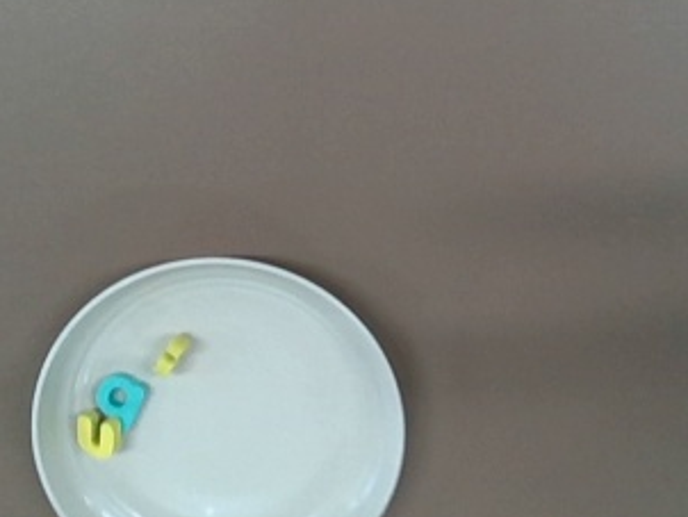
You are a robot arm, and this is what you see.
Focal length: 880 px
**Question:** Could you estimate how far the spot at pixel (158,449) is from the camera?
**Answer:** 503 mm

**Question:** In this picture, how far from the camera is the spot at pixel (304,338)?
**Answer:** 487 mm

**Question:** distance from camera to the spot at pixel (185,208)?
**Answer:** 471 mm

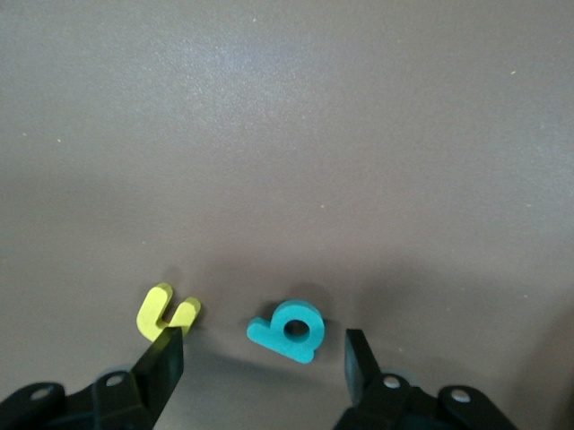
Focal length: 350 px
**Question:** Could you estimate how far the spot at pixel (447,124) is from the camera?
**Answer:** 151 mm

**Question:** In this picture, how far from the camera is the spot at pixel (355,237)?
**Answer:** 156 mm

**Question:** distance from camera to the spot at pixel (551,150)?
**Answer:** 151 mm

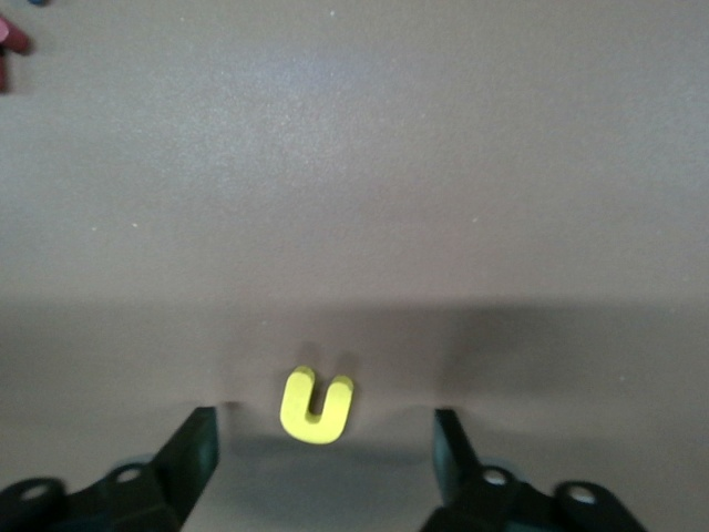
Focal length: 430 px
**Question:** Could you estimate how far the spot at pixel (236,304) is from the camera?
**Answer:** 156 mm

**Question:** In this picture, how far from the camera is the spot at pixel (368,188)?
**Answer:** 150 mm

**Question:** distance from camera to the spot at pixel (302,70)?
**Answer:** 147 mm

